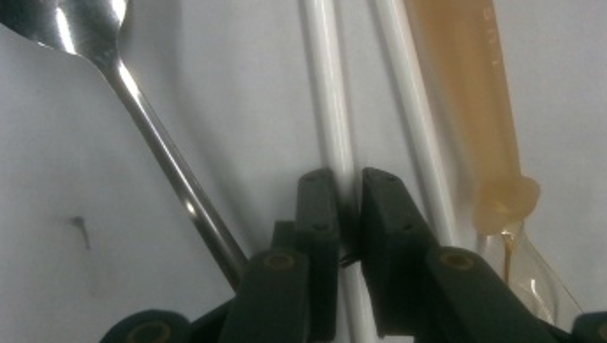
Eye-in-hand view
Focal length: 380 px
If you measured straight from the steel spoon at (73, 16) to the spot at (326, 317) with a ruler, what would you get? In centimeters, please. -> Around 7.8 cm, point to point.
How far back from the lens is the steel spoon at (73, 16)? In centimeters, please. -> The camera is 7.9 cm from the steel spoon at (73, 16).
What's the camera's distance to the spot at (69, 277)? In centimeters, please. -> Somewhere near 10.6 cm.
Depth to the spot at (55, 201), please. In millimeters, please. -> It's 103 mm away.
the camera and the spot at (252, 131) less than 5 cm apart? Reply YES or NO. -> NO
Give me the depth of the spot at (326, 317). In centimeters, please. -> 6.9 cm, roughly.
